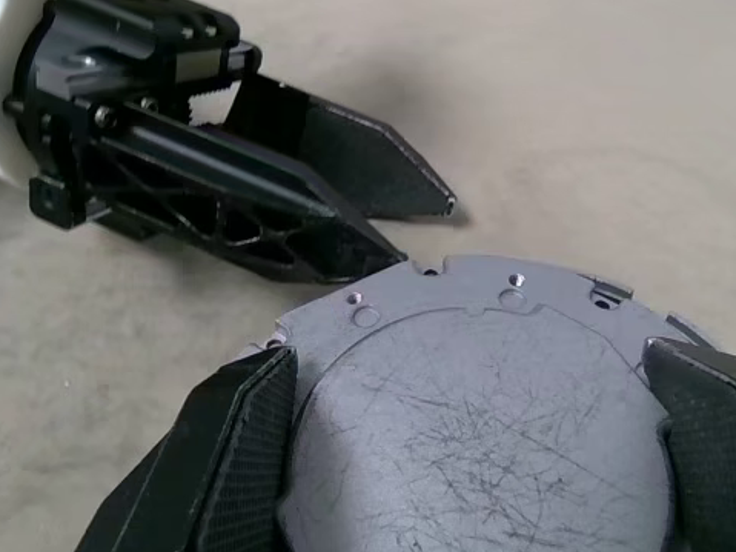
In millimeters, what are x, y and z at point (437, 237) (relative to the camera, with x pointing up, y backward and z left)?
(11, -176, -20)

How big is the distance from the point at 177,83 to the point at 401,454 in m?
0.104

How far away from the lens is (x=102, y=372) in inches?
5.80

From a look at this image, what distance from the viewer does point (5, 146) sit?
14.7cm

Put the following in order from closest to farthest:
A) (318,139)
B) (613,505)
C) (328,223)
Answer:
(613,505)
(328,223)
(318,139)

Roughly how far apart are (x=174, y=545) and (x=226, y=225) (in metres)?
0.084

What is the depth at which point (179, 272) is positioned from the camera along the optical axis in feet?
0.555

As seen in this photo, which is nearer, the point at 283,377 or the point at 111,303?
the point at 283,377

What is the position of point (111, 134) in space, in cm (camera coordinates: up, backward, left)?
(3.0, -13.4, 5.5)

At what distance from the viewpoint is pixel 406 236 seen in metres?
0.177

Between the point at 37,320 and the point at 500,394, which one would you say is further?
the point at 37,320

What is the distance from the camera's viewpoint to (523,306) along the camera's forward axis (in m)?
0.109

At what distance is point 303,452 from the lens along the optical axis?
0.091 meters

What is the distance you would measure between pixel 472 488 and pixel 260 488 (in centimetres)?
2.9

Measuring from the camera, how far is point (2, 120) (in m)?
0.144

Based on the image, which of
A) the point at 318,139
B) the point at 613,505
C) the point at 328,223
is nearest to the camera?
the point at 613,505

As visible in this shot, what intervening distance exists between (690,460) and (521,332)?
3.3cm

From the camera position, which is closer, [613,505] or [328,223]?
[613,505]

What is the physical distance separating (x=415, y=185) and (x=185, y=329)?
0.073m

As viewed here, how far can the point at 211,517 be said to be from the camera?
61 millimetres

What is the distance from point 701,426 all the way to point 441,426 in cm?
3.6

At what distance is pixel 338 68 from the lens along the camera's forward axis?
0.245m

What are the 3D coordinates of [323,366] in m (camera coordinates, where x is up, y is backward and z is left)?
(-0.015, -0.103, 0.007)
